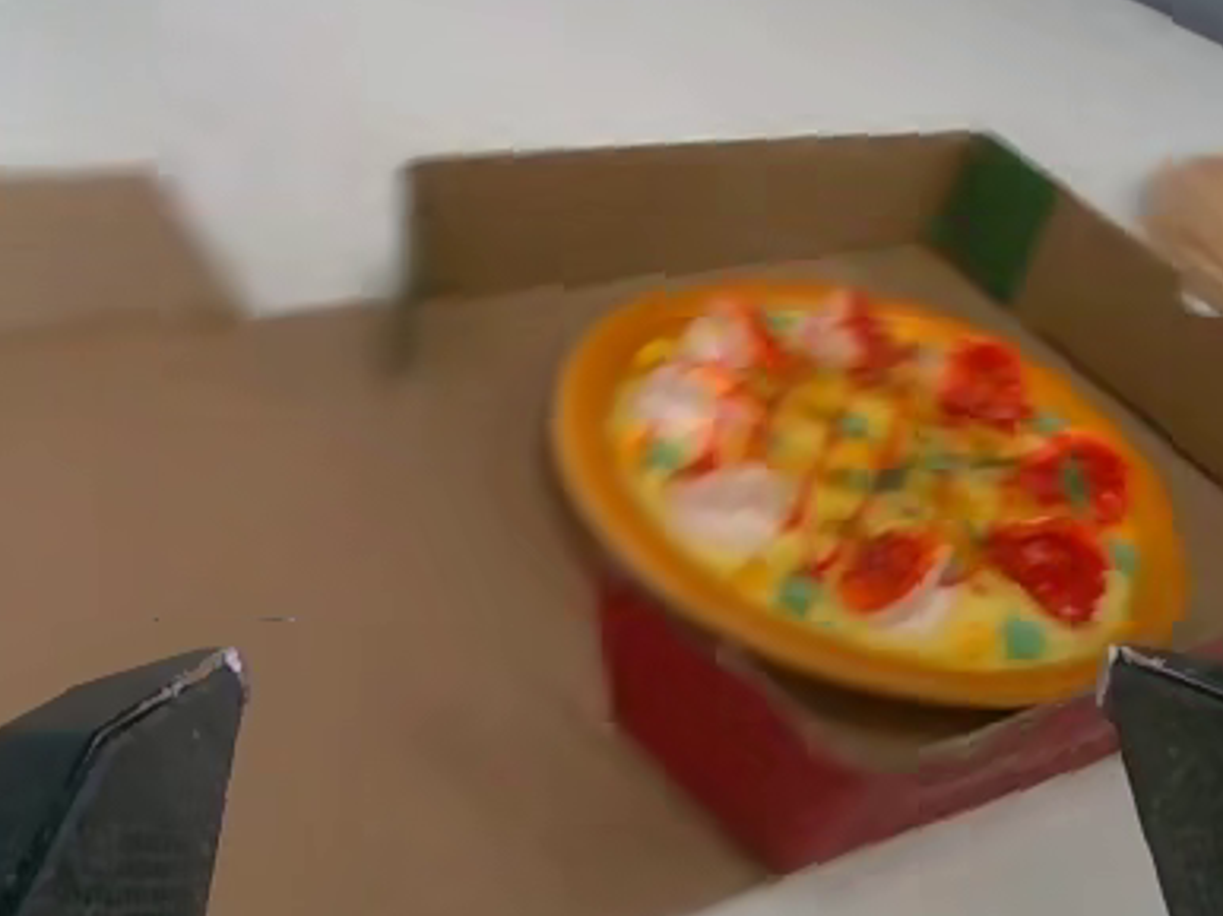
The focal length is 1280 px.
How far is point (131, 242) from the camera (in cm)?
32.8
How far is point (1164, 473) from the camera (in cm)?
36.4
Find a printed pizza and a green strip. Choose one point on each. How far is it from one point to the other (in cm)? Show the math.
Printed pizza: at (885, 477), depth ≈ 31.0 cm
Green strip: at (996, 207), depth ≈ 42.3 cm
Offset across the image ≈ 11.6 cm
Depth offset = 42.3 - 31.0 = 11.3 cm
Total distance = √(offset across the image² + depth offset²) = √(11.6² + 11.3²) = 16.2 cm
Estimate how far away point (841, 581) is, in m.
0.278
